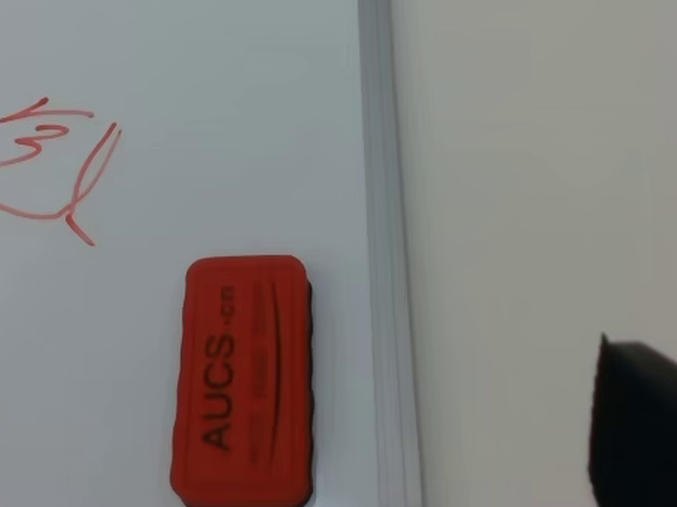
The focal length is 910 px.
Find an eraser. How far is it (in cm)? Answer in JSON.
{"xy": [240, 379], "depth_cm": 39.2}
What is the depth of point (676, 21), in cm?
48.6
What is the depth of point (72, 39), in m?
0.541
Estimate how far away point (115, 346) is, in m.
0.432
